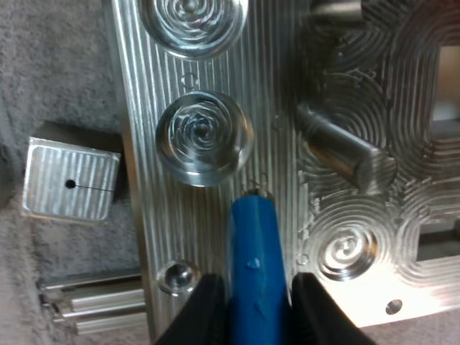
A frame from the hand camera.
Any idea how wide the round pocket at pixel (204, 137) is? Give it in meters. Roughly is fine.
0.04 m
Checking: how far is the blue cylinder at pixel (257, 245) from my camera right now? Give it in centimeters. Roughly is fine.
12 cm
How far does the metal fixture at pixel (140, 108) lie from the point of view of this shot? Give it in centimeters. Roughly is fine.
17 cm
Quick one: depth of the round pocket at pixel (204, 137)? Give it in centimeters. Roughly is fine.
19 cm
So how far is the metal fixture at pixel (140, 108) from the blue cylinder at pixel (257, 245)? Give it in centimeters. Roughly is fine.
8 cm
